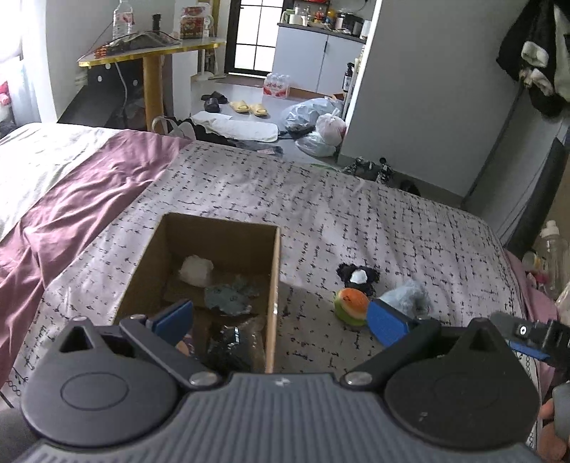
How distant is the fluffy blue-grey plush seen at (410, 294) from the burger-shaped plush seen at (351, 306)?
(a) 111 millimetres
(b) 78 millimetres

b

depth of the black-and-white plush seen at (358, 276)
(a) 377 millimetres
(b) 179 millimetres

a

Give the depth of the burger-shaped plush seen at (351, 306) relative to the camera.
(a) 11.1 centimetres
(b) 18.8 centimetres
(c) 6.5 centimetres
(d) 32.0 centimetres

d

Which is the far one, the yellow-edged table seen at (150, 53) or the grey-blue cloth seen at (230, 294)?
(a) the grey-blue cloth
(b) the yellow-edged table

b

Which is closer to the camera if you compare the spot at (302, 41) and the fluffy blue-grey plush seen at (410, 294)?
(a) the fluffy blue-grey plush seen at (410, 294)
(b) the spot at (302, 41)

a

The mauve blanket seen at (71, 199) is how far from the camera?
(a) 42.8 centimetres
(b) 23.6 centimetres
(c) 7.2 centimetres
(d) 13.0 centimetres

a

